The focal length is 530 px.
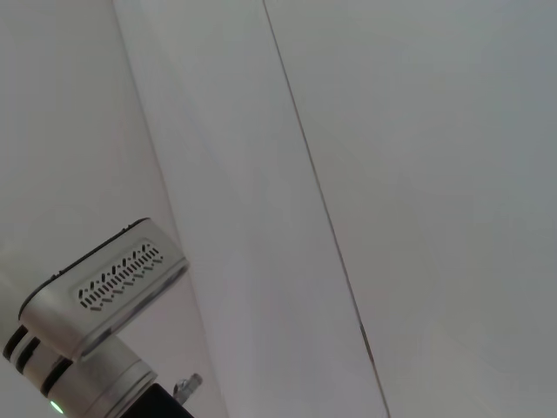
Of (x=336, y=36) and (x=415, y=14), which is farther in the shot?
(x=336, y=36)

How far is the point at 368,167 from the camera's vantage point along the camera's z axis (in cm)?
64.2

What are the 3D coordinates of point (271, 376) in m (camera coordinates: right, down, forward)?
(-0.021, 0.269, 0.857)

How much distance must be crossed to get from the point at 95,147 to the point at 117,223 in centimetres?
14.4

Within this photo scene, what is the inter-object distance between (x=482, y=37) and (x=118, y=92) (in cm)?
70.0

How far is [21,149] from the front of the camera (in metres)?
0.914

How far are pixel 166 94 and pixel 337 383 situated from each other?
22.47 inches

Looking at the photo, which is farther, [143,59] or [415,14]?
[143,59]

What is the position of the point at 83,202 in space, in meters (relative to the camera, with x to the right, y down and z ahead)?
(-0.356, -0.015, 0.939)

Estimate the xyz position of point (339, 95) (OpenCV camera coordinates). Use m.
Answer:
(0.069, -0.145, 0.660)

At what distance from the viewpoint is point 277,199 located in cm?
77.8

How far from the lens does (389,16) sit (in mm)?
594

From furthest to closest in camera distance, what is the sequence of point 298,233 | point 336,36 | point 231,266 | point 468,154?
point 231,266
point 298,233
point 336,36
point 468,154

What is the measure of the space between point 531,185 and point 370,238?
0.684 feet

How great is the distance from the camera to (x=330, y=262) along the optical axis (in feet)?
2.353

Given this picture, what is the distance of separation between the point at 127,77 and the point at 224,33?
0.291m

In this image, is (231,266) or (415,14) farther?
(231,266)

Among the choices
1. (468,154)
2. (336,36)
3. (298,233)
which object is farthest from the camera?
(298,233)

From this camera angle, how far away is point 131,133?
99.7 cm

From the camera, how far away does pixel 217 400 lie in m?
0.971

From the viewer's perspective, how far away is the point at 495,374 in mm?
556

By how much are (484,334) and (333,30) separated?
1.295 ft

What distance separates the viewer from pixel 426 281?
0.603 m
